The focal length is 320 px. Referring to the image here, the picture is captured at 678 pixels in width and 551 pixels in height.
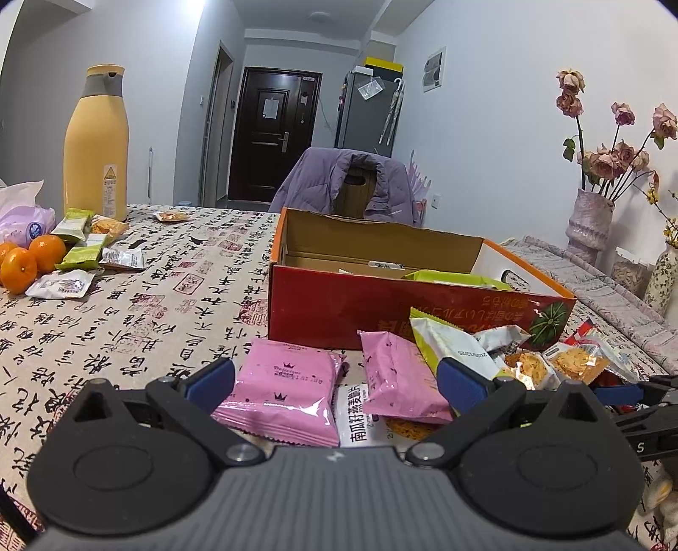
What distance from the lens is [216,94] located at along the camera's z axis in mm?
3216

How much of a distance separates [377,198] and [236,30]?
3621 mm

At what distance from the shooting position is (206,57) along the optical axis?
7.544 feet

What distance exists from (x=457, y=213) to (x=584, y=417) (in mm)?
1790

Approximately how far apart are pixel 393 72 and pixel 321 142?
6.305 feet

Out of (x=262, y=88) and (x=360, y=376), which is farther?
(x=262, y=88)

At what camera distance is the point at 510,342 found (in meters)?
0.230

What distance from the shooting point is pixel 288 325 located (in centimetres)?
24.8

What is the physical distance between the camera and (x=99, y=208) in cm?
43.5

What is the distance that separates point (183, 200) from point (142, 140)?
74.2 centimetres

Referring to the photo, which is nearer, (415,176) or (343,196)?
(343,196)

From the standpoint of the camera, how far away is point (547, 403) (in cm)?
7.7

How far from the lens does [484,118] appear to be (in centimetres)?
138.5

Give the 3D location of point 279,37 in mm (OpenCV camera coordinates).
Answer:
(-802, -3457, 3431)

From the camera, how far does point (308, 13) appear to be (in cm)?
281.9

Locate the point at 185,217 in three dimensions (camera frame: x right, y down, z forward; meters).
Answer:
(-0.294, -0.127, 0.558)

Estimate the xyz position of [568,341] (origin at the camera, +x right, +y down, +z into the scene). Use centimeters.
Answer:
(26.2, 6.6, 28.4)

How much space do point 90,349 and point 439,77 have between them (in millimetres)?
2494

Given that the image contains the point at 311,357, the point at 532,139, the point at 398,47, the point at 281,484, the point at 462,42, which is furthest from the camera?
the point at 398,47

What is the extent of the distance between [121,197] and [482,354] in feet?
2.029

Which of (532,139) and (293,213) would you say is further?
(532,139)

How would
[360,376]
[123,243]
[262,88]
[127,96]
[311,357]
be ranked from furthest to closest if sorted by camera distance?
[262,88] → [127,96] → [123,243] → [360,376] → [311,357]

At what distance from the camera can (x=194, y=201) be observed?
3.093 meters
